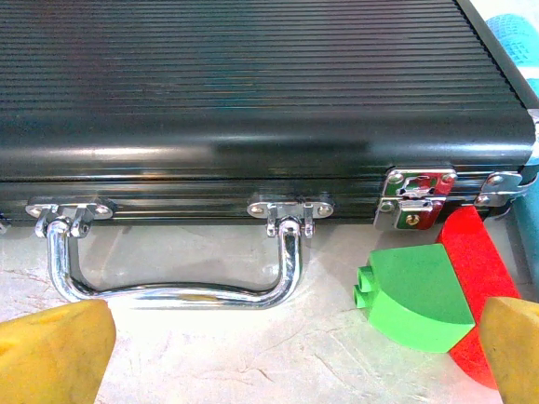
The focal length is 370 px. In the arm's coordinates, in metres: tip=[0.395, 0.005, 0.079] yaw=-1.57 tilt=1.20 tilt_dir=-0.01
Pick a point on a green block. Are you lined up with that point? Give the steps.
Green block: at (414, 297)
Going straight down, the gripper lands at: (292, 383)
Offset right in the image ~ 0.042 m
Offset up in the image ~ 0.019 m
Image right, in the arm's axes = (cos(yaw), sin(yaw)) = (cos(-1.57), sin(-1.57)) = (0.001, -1.000)
Image up, in the arm's axes = (-sin(yaw), cos(yaw)) = (1.000, 0.001)
Move = offset right * image right + offset up * image up = 0.042 * (0.001, -1.000) + 0.019 * (1.000, 0.001) = (0.019, -0.042) m
Goal = tip + move = (0.395, 0.005) + (0.019, -0.042) = (0.414, -0.037) m
Length of the move = sqrt(0.019**2 + (-0.042)**2) = 0.046 m
Lined up (within 0.02 m)? 0.046 >= 0.02, so no
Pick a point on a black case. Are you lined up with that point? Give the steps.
Black case: at (242, 69)
Going straight down, the gripper lands at: (292, 383)
Offset right in the image ~ -0.022 m
Offset up in the image ~ 0.105 m
Image right, in the arm's axes = (cos(yaw), sin(yaw)) = (cos(-1.57), sin(-1.57)) = (0.001, -1.000)
Image up, in the arm's axes = (-sin(yaw), cos(yaw)) = (1.000, 0.001)
Move = offset right * image right + offset up * image up = -0.022 * (0.001, -1.000) + 0.105 * (1.000, 0.001) = (0.105, 0.022) m
Goal = tip + move = (0.395, 0.005) + (0.105, 0.022) = (0.500, 0.027) m
Length of the move = sqrt(0.105**2 + 0.022**2) = 0.107 m
Lined up (within 0.02 m)? 0.107 >= 0.02, so no
